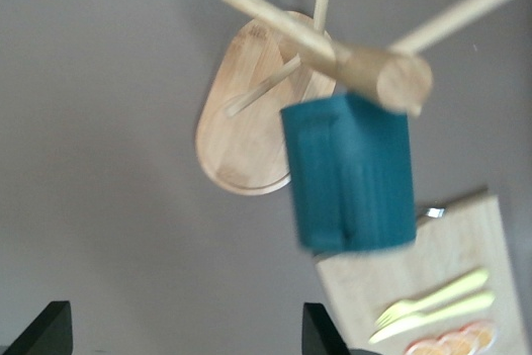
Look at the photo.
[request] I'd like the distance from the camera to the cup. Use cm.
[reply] Around 21.9 cm.
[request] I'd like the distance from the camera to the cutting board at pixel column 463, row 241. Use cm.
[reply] Around 51.1 cm.
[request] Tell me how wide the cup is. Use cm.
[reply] Around 7.0 cm.
